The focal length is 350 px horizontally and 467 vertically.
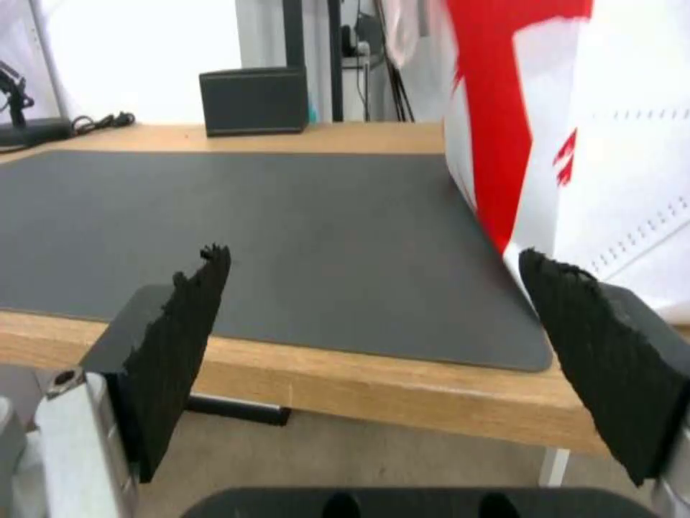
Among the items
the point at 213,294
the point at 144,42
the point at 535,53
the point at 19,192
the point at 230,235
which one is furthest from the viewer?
the point at 144,42

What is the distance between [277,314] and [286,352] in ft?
0.109

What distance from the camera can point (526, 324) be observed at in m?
0.217

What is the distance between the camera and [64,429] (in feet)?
0.214

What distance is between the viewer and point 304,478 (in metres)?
1.093

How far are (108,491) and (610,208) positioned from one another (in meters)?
0.235

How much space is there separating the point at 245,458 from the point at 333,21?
3.991 ft

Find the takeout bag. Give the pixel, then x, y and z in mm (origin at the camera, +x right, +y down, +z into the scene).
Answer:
(574, 107), at (117, -60, 181)

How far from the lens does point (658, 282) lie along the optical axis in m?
0.198

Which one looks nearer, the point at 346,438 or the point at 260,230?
the point at 260,230

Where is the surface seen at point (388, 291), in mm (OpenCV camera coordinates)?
(29, 16, 252)

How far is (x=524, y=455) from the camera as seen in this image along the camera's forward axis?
3.744 feet

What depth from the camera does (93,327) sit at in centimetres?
23.9

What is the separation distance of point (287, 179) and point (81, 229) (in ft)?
0.758

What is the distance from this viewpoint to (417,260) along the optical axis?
0.286 m

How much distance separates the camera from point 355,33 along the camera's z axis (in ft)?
6.732

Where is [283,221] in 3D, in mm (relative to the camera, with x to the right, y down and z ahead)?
(-66, -31, 358)

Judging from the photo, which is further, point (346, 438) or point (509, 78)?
point (346, 438)
